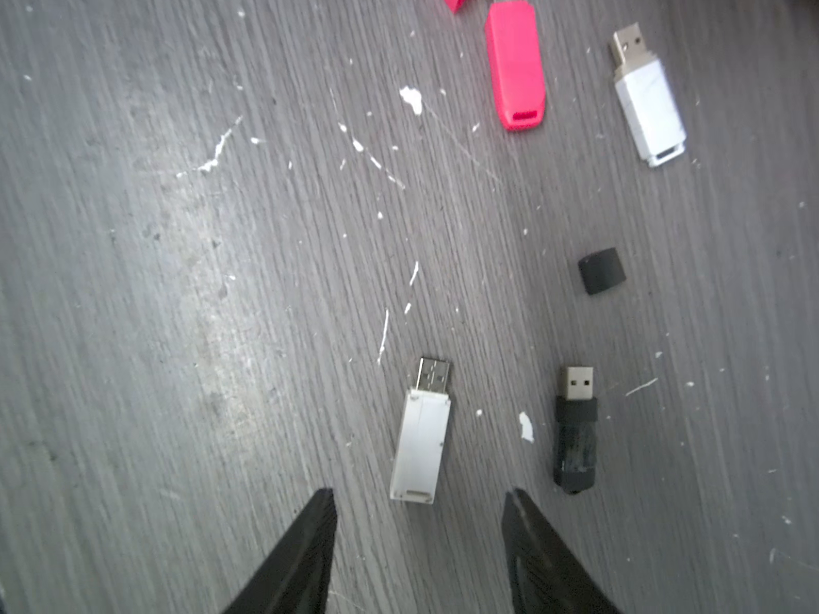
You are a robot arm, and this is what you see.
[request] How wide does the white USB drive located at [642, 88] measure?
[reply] About 2 centimetres
